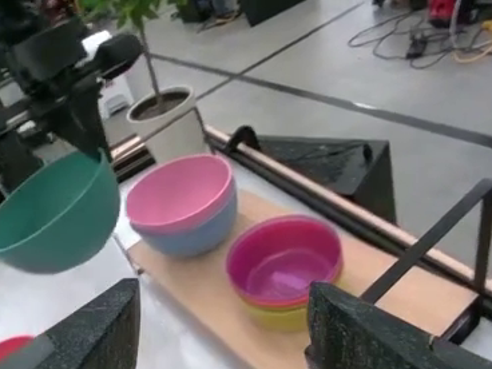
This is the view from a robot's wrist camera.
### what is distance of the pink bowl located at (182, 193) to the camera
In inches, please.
Maybe 24.3 inches.

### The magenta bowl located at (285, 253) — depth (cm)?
It's 49.6 centimeters away.

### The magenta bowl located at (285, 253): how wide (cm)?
Something like 11.7 centimeters.

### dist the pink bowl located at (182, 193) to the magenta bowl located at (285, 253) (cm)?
Estimated: 18.7 centimeters.

